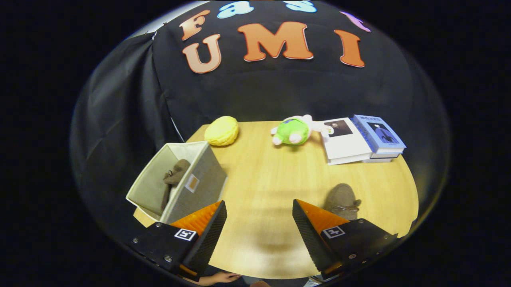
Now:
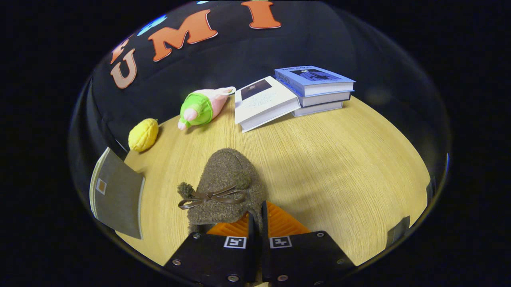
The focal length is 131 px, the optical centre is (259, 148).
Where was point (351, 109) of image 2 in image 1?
[394, 163]
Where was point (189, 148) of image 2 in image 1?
[283, 162]
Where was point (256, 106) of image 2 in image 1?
[343, 149]
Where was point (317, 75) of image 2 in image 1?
[386, 135]
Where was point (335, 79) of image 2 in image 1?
[395, 143]
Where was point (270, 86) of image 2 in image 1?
[351, 131]
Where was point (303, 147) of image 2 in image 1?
[364, 186]
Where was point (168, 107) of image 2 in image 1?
[244, 109]
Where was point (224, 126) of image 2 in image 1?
[313, 153]
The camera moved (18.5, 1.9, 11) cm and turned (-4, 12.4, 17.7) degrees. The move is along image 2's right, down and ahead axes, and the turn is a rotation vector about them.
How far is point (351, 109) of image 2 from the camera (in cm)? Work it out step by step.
Match in image 1: (394, 163)
Lens distortion: too large to triangulate
Depth by eye: about 28.7 cm
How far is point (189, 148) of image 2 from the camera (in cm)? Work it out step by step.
Match in image 1: (283, 162)
Lens distortion: too large to triangulate
Depth by eye: about 32.8 cm
